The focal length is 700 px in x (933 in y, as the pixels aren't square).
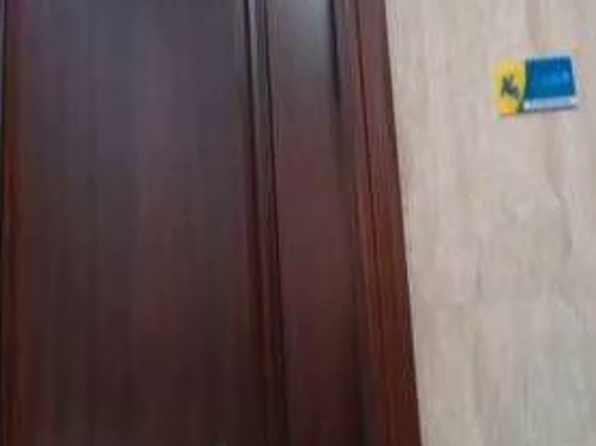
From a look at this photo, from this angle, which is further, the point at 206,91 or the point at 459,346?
the point at 206,91

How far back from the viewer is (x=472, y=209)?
985mm

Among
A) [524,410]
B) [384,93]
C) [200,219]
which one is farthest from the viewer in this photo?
[200,219]

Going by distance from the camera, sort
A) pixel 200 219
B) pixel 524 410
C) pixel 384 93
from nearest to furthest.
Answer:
1. pixel 524 410
2. pixel 384 93
3. pixel 200 219

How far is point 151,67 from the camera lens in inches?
45.80

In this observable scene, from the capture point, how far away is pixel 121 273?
1.11 m

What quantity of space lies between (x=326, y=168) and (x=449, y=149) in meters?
0.20

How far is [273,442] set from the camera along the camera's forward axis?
3.417 feet

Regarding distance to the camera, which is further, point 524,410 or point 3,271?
point 3,271

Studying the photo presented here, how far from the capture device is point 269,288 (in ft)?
3.56

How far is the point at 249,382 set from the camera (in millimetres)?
1061

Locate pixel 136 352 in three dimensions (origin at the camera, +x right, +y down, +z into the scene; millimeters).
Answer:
(-244, 149, 1083)

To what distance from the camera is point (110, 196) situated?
3.704ft

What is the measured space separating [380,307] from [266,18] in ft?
1.42

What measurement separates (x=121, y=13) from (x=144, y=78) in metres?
0.10

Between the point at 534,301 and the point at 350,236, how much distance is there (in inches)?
10.96

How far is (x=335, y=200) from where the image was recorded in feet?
3.60

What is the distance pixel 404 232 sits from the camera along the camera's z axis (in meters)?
0.99

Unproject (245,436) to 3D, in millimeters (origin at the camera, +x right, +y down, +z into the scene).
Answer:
(-76, 239, 1044)

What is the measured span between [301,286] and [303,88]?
24.3cm

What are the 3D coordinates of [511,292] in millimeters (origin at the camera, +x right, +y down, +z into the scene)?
(302, 74, 957)

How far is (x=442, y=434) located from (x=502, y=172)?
29.6cm
